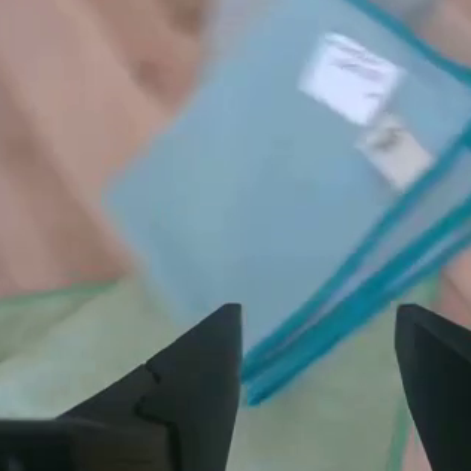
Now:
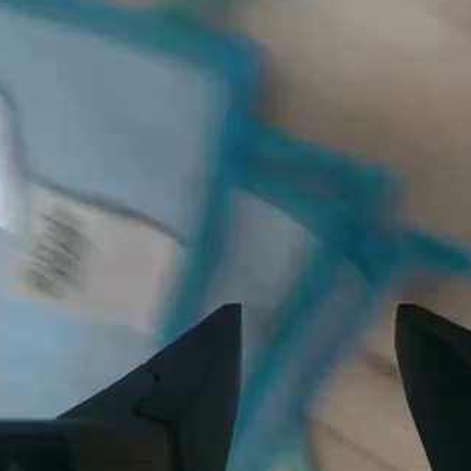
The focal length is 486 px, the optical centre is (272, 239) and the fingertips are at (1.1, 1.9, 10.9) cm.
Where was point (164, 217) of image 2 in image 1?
[432, 146]
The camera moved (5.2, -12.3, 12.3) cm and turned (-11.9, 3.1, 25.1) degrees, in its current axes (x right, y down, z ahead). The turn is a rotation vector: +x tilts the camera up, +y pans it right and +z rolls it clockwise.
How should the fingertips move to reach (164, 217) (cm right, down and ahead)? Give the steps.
Same point in image 1: (432, 146)
Lens distortion: small
Corrected for the turn = (432, 146) rotated by (11.9, -3.1, -25.1) degrees = (335, -18)
Disparity in y = -18 − 217 = -235 px
Pixels from centre = -18 − 239 = -257 px
Depth = (focal length × move down − pixels from centre × move ahead) / disparity = (486 × (-12.3) − (-257) × 12.3) / (-235) = (-5977.8 − (-3161.1)) / (-235) = -2816.7 / (-235) = 12.0 cm
Right of the camera = (x − centre x) × depth / focal length = (164 − 272) × 12.0 / 486 = -2.7 cm
Down from the camera = (y − centre y) × depth / focal length = (217 − 239) × 12.0 / 486 = -0.5 cm
From the fingertips = (right, down, depth) − fingertips = (-2.7, -0.5, 12.0) − (1.1, 1.9, 10.9) = (-3.8, -2.4, 1.1) cm
Would the fingertips close on that exact spot? no
